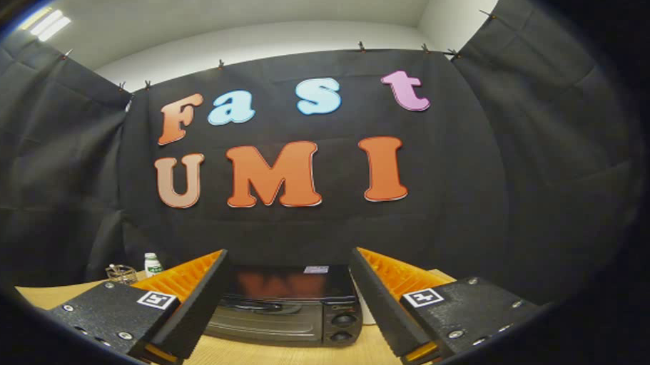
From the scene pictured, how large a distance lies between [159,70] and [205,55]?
0.563m

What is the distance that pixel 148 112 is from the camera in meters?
0.987

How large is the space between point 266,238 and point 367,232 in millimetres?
388

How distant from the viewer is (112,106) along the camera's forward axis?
874mm

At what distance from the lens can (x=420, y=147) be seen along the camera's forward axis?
2.910 feet

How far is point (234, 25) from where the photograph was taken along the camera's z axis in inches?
73.77

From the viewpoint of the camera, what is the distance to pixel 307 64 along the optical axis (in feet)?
3.237

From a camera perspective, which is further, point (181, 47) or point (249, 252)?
point (181, 47)

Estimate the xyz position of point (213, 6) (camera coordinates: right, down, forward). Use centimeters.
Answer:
(-105.4, -208.6, 149.9)

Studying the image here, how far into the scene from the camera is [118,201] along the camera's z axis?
2.986 feet

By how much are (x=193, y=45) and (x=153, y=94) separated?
1457mm

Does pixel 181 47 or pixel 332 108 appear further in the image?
pixel 181 47

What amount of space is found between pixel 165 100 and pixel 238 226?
89.0 centimetres

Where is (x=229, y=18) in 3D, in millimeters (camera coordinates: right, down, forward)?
(-951, -2037, 1743)

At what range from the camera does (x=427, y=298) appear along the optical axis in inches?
3.19

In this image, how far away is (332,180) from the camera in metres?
0.878

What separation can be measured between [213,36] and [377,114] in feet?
7.411

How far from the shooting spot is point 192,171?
3.004 feet

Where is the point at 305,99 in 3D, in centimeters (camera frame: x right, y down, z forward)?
(-7.8, -40.6, 93.5)

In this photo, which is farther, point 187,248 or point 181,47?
point 181,47

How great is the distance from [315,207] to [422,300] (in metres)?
0.796
